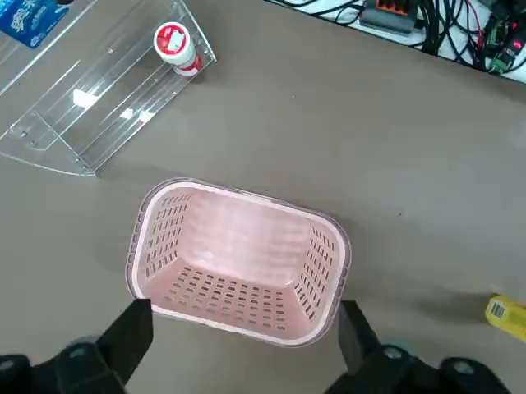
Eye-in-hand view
Query: Quick one: is the blue packet leftward of the tool tip?
Result: yes
Query: Along the approach axis only, how far from the fingertips to the blue packet?
Result: about 22.0 cm
Query: up or down in the cam view to aim at the blue packet
Result: up
